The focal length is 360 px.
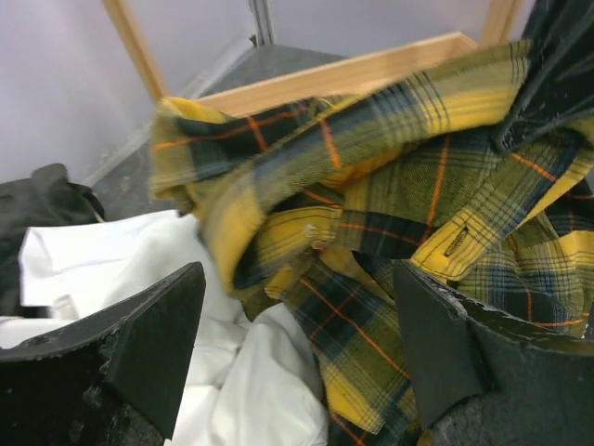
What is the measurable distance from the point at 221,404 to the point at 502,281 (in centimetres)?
21.9

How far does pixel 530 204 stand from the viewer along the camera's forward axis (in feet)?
0.574

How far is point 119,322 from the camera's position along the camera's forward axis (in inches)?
3.38

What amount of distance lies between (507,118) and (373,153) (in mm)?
71

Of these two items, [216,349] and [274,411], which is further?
[216,349]

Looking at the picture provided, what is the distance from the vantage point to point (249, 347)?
12.09 inches

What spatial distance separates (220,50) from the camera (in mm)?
800

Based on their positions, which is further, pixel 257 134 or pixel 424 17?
pixel 424 17

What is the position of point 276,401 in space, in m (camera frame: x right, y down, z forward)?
(-0.020, 0.134, 0.270)

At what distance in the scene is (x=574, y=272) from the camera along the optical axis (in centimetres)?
24.1

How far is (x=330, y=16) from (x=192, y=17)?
0.967 feet

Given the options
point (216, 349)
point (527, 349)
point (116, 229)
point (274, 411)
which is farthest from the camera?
point (116, 229)

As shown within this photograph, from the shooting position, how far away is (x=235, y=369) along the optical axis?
0.959 ft

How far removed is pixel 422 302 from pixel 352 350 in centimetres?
19.4

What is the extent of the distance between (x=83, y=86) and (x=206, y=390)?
516mm

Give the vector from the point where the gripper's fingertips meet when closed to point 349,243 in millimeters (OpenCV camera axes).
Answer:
(30, -7, 63)

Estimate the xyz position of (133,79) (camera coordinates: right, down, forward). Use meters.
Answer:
(-0.296, -0.249, 0.627)

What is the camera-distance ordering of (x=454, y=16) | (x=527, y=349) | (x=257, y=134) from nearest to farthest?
(x=527, y=349)
(x=257, y=134)
(x=454, y=16)

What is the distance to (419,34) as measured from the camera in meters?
0.727

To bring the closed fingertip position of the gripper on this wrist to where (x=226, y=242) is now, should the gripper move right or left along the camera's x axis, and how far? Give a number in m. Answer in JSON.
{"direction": "left", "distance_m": 0.033}

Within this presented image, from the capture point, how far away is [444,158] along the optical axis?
18.5 centimetres

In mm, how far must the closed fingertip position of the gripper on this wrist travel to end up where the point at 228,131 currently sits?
80

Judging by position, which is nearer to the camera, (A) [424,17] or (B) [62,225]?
(B) [62,225]

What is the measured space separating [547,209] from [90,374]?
281 mm

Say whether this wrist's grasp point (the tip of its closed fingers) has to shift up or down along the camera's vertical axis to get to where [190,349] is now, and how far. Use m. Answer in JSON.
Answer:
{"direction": "down", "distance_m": 0.026}

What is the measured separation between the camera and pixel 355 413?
0.265 meters

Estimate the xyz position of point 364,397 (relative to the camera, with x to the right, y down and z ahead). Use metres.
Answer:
(0.046, 0.131, 0.270)
